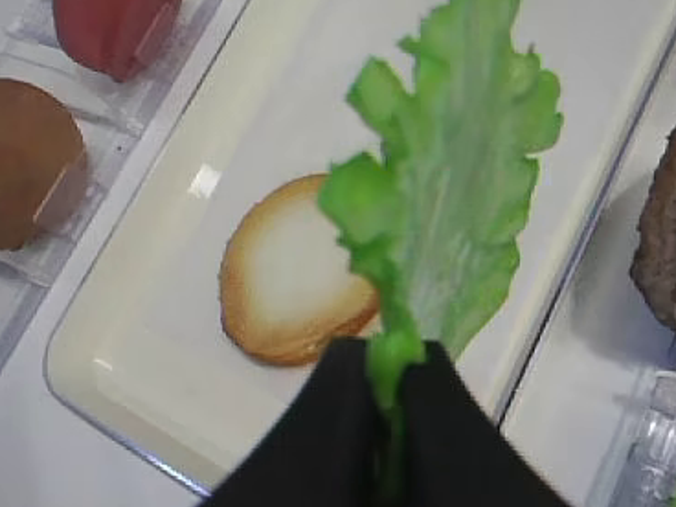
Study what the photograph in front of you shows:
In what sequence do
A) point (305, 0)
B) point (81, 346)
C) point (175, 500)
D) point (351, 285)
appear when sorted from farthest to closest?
point (305, 0) → point (81, 346) → point (175, 500) → point (351, 285)

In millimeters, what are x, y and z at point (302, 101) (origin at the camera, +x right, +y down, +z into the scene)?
(-20, -85, 502)

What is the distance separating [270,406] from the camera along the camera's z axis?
43.9 cm

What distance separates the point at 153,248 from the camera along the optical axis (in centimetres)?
51.1

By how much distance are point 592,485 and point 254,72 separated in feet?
0.984

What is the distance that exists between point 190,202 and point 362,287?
142mm

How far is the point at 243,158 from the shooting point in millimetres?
507

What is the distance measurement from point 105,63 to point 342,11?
14.2 cm

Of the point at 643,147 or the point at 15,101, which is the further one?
the point at 15,101

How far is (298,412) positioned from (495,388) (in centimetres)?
30.0

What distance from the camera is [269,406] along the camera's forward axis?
439mm

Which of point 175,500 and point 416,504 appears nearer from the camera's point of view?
point 416,504

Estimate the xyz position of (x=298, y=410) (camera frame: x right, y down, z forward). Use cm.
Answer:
(-0.4, 1.7, 9.7)

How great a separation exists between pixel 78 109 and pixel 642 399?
1.338 ft

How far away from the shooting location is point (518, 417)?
0.380 m

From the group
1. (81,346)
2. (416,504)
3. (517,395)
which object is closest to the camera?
(416,504)

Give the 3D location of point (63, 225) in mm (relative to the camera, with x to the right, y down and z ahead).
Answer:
(-164, -18, 552)

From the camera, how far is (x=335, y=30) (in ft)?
1.680

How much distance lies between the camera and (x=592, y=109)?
1.354 ft

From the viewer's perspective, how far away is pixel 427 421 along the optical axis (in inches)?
3.73

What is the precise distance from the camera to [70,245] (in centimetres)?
55.4

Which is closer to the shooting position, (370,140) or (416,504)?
(416,504)

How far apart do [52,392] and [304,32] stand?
241 millimetres
